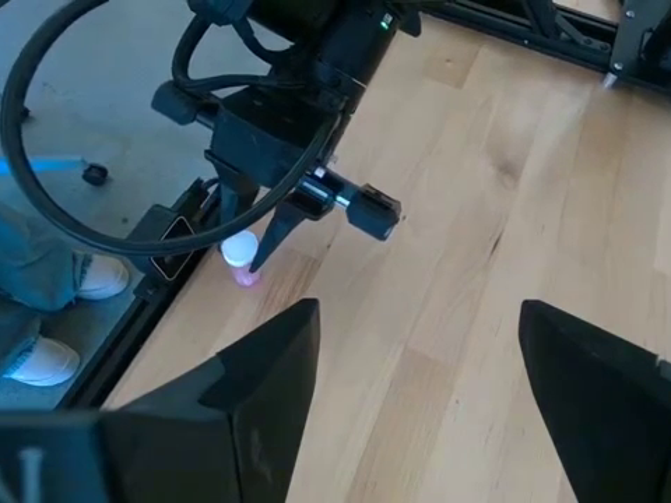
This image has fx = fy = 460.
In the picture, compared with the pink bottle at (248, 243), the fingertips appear lower.
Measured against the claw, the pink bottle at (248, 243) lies left.
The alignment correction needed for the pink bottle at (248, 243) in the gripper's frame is 11 cm to the left and 6 cm down.
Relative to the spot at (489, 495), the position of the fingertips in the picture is higher.
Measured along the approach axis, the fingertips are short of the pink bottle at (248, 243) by 22 cm.
